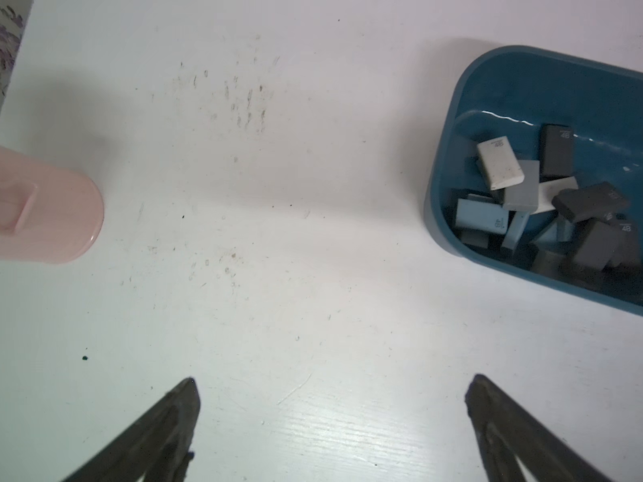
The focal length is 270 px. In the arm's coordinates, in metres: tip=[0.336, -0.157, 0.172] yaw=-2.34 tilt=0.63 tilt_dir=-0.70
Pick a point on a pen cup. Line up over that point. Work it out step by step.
Pen cup: at (36, 217)
Going straight down, the gripper lands at: (344, 323)
Offset right in the picture ≈ -0.248 m
Offset up in the picture ≈ 0.085 m
Picture right, in the arm's axes = (cos(yaw), sin(yaw)) = (cos(-2.34), sin(-2.34)) = (-0.696, -0.718)
Picture up, in the arm's axes = (-sin(yaw), cos(yaw)) = (0.718, -0.696)
Move = offset right × picture right + offset up × picture up = -0.248 × (-0.696, -0.718) + 0.085 × (0.718, -0.696) = (0.234, 0.119) m
Target = tip + move = (0.336, -0.157) + (0.234, 0.119) = (0.570, -0.038) m
Length of the move = √(0.234² + 0.119²) = 0.263 m
Already lined up (within 0.02 m)? 0.263 ≥ 0.02, so no
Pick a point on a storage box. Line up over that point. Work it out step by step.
Storage box: at (559, 83)
Going straight down, the gripper lands at: (344, 323)
Offset right in the picture ≈ 0.178 m
Offset up in the picture ≈ 0.185 m
Picture right, in the arm's axes = (cos(yaw), sin(yaw)) = (cos(-2.34), sin(-2.34)) = (-0.696, -0.718)
Picture up, in the arm's axes = (-sin(yaw), cos(yaw)) = (0.718, -0.696)
Move = offset right × picture right + offset up × picture up = 0.178 × (-0.696, -0.718) + 0.185 × (0.718, -0.696) = (0.009, -0.257) m
Target = tip + move = (0.336, -0.157) + (0.009, -0.257) = (0.345, -0.414) m
Length of the move = √(0.009² + (-0.257)²) = 0.257 m
Already lined up (within 0.02 m)? 0.257 ≥ 0.02, so no
